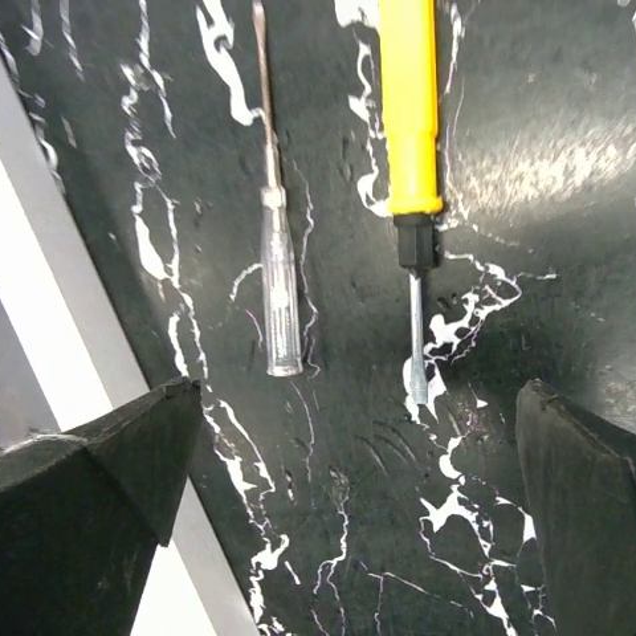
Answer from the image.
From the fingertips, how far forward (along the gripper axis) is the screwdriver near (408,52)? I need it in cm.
10.2 centimeters
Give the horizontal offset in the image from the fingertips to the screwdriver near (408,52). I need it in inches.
0.7 inches to the right
